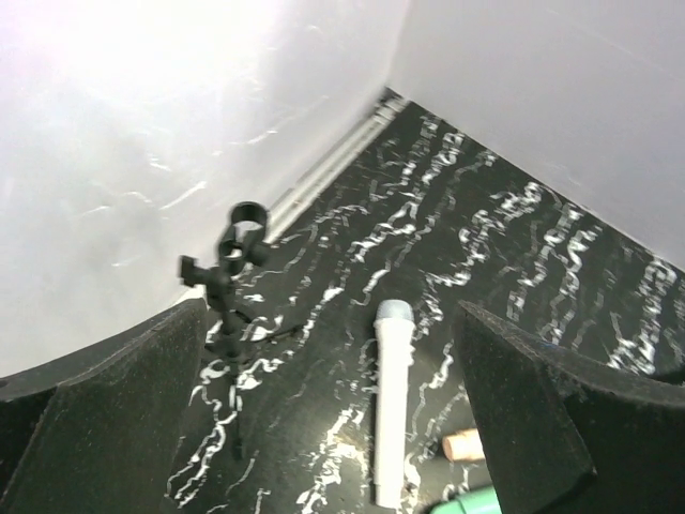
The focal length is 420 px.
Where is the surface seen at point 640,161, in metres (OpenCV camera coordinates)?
(0.452, -0.147, 0.612)

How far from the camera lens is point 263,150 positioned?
531mm

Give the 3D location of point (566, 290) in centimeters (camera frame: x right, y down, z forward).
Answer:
(35.1, 4.6, 62.9)

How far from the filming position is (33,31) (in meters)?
0.23

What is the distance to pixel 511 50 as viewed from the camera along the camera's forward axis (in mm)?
614

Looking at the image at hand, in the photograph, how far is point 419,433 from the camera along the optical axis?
19.83 inches

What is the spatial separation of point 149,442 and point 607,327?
0.68 metres

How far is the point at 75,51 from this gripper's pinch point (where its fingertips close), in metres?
0.24

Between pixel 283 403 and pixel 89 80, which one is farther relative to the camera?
pixel 283 403

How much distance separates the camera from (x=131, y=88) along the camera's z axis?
30.3 cm

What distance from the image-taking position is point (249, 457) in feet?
1.52

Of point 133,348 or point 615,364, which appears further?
point 615,364

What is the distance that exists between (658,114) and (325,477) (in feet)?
2.08

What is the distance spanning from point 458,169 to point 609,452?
0.69m

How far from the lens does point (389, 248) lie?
61.6cm

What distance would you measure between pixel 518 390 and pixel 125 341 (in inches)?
3.75

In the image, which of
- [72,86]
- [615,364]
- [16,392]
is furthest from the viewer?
[615,364]

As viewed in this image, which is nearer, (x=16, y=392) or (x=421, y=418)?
(x=16, y=392)

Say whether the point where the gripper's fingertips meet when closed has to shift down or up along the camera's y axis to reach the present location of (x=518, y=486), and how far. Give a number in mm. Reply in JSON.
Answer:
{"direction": "down", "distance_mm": 36}

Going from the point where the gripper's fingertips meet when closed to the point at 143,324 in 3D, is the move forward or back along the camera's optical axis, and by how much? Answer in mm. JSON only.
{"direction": "back", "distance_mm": 35}

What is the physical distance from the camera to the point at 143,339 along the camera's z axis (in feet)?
0.34

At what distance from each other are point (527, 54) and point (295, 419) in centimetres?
59.6

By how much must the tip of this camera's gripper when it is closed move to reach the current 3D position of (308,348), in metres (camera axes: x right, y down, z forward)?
(-0.031, 0.093, 0.381)

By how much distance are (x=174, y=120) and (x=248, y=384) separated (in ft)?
1.00

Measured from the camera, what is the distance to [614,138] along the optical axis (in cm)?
61.1

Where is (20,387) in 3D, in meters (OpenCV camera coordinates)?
(-0.054, 0.022, 0.071)

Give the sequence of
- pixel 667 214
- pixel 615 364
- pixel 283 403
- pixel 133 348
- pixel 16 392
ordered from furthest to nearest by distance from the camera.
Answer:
pixel 667 214 > pixel 615 364 > pixel 283 403 > pixel 133 348 > pixel 16 392
